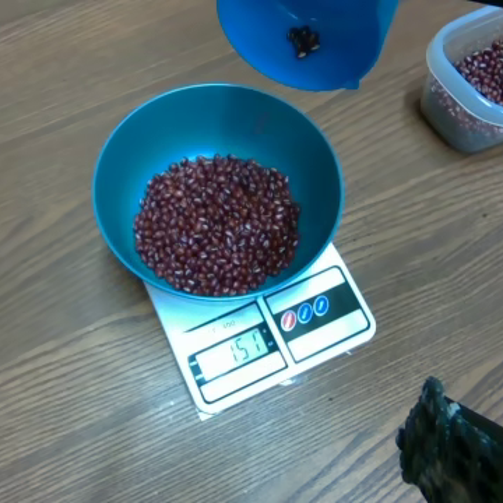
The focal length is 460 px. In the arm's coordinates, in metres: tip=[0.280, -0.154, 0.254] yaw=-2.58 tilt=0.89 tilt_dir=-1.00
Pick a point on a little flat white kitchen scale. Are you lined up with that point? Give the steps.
Little flat white kitchen scale: pixel (326, 320)
Where the gripper would land if it went straight down: (197, 449)
Offset right in the picture ≈ 0.098 m
Offset up in the picture ≈ 0.092 m
Picture right, in the arm's axes = (cos(yaw), sin(yaw)) = (cos(-2.58), sin(-2.58)) = (-0.846, -0.533)
Picture up, in the arm's axes = (-sin(yaw), cos(yaw)) = (0.533, -0.846)
Move = offset right × picture right + offset up × picture up = 0.098 × (-0.846, -0.533) + 0.092 × (0.533, -0.846) = (-0.034, -0.130) m
Target = tip + move = (0.280, -0.154) + (-0.034, -0.130) = (0.246, -0.284) m
Distance to move = √((-0.034)² + (-0.130)²) = 0.134 m
Lined up (within 0.02 m)? 0.134 ≥ 0.02, so no
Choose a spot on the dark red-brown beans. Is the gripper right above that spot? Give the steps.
Dark red-brown beans: pixel (218, 222)
Where the gripper would land if it went straight down: (197, 449)
Offset right in the picture ≈ 0.014 m
Offset up in the picture ≈ 0.153 m
Picture right, in the arm's axes = (cos(yaw), sin(yaw)) = (cos(-2.58), sin(-2.58)) = (-0.846, -0.533)
Picture up, in the arm's axes = (-sin(yaw), cos(yaw)) = (0.533, -0.846)
Move = offset right × picture right + offset up × picture up = 0.014 × (-0.846, -0.533) + 0.153 × (0.533, -0.846) = (0.070, -0.137) m
Target = tip + move = (0.280, -0.154) + (0.070, -0.137) = (0.350, -0.291) m
Distance to move = √(0.070² + (-0.137)²) = 0.154 m
Lined up (within 0.02 m)? 0.154 ≥ 0.02, so no
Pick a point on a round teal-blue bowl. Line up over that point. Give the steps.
Round teal-blue bowl: pixel (116, 182)
Where the gripper would land if it went straight down: (197, 449)
Offset right in the picture ≈ -0.061 m
Offset up in the picture ≈ 0.177 m
Picture right, in the arm's axes = (cos(yaw), sin(yaw)) = (cos(-2.58), sin(-2.58)) = (-0.846, -0.533)
Picture up, in the arm's axes = (-sin(yaw), cos(yaw)) = (0.533, -0.846)
Move = offset right × picture right + offset up × picture up = -0.061 × (-0.846, -0.533) + 0.177 × (0.533, -0.846) = (0.146, -0.117) m
Target = tip + move = (0.280, -0.154) + (0.146, -0.117) = (0.426, -0.271) m
Distance to move = √(0.146² + (-0.117)²) = 0.187 m
Lined up before the move (within 0.02 m)? 0.187 ≥ 0.02, so no
